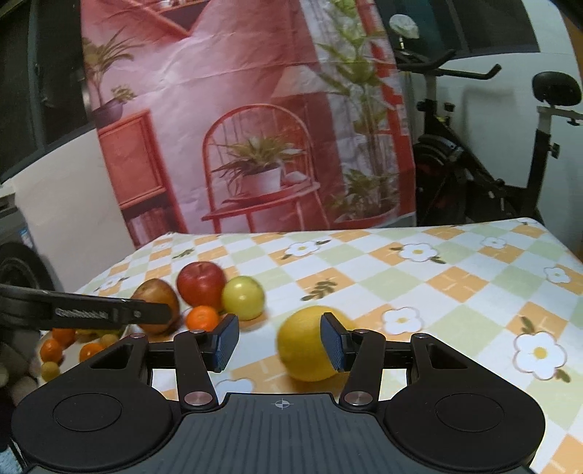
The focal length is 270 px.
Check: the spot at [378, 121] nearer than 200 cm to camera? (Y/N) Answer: Y
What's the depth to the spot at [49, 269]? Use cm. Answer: approximately 104.1 cm
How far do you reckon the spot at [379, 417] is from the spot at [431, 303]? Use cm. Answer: approximately 22.8 cm
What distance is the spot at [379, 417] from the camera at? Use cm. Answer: approximately 5.1 cm
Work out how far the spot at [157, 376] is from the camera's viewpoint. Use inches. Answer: approximately 9.0 in
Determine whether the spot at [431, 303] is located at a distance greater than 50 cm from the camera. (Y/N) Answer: N
